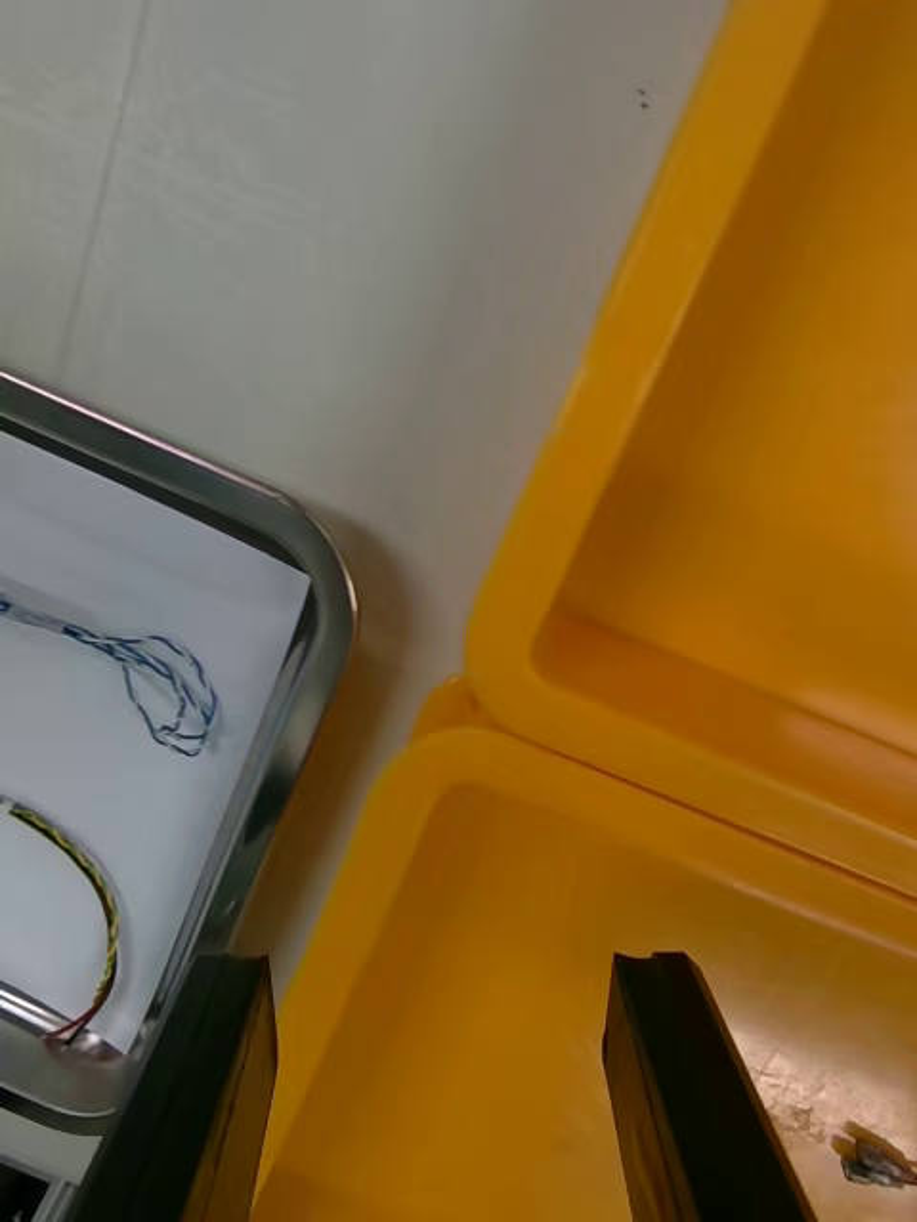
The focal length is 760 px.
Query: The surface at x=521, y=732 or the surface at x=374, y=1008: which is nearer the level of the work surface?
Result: surface at x=374, y=1008
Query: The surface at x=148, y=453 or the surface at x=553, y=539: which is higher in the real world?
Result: surface at x=553, y=539
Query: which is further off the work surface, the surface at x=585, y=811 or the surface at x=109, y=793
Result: surface at x=585, y=811
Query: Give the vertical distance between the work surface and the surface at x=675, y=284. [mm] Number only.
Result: 64
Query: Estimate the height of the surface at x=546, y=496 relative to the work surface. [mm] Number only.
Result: 66
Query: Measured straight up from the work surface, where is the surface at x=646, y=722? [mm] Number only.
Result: 63
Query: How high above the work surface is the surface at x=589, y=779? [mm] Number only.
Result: 66
